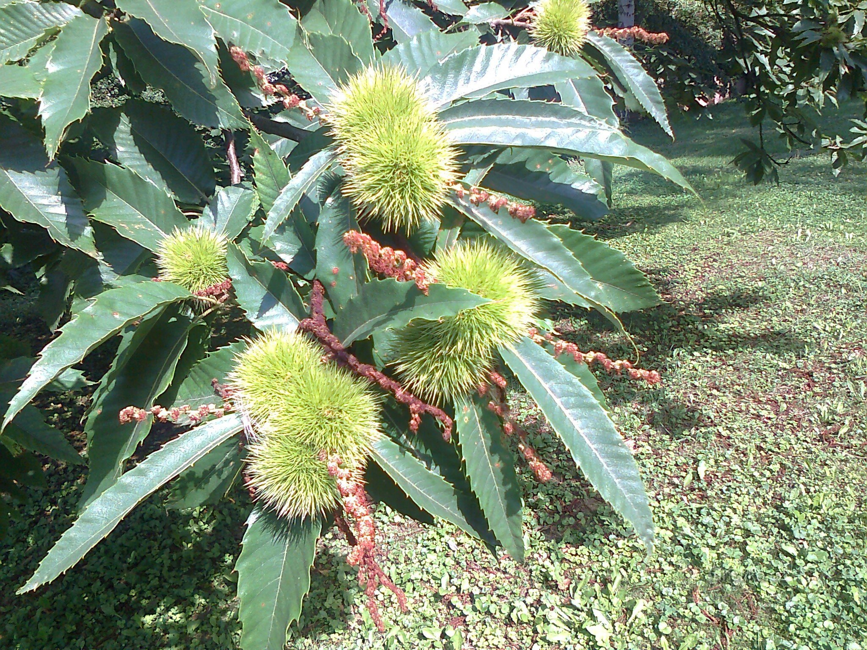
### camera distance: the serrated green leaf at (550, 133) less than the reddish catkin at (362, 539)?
No.

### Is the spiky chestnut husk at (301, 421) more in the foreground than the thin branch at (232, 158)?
Yes.

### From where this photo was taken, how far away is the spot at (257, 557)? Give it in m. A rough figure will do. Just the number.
0.47

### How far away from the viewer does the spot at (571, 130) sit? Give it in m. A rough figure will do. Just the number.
0.50

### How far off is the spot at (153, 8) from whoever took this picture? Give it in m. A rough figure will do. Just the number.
0.53

